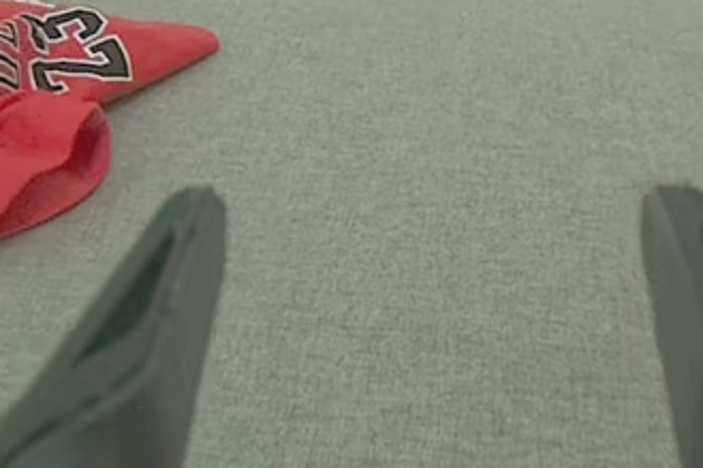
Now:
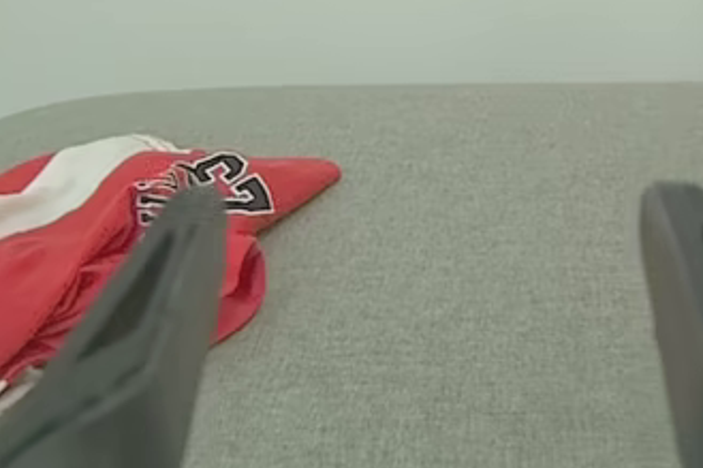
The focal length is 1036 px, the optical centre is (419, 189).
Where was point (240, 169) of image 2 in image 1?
[97, 28]
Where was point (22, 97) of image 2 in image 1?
out of view
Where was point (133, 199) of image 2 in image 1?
out of view
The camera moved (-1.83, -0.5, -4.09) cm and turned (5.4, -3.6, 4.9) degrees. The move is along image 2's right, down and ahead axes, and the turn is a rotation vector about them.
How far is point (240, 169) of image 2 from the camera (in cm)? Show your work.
Same point in image 1: (97, 28)
Lens distortion: small
With the camera's turn undone = (97, 28) rotated by (-5.4, 3.6, -4.9) degrees = (162, 153)
Parallax in x = 162 - 240 = -78 px
Pixels from centre = 162 - 419 = -257 px
Depth = (focal length × move right - pixels from centre × move ahead) / parallax = (1036 × (-1.83) - (-257) × (-4.09)) / (-78) = (-1895.88 - 1051.13) / (-78) = -2947.01 / (-78) = 37.8 cm
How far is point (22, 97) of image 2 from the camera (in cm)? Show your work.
Same point in image 1: out of view, so can't triangulate
Estimated depth ≈ 71.7 cm
